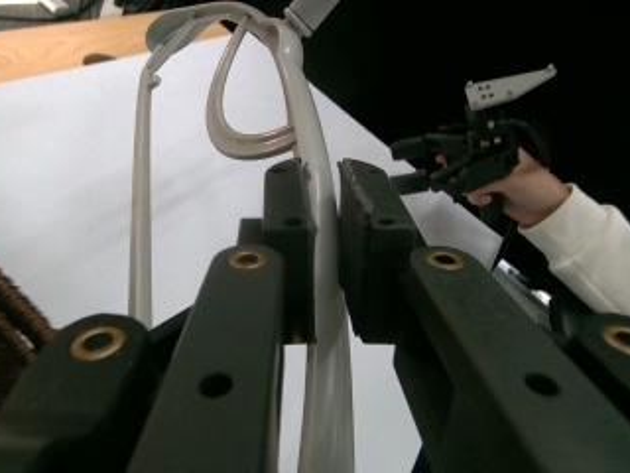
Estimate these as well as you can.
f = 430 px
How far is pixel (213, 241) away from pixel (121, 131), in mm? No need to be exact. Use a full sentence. distance from pixel (213, 241) to pixel (121, 131) is roughly 154 mm
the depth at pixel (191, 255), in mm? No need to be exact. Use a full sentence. Along the camera's viewing axis, pixel (191, 255) is 368 mm out.
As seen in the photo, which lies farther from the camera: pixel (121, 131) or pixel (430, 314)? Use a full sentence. Comparing pixel (430, 314) and pixel (121, 131), the more distant object is pixel (121, 131).
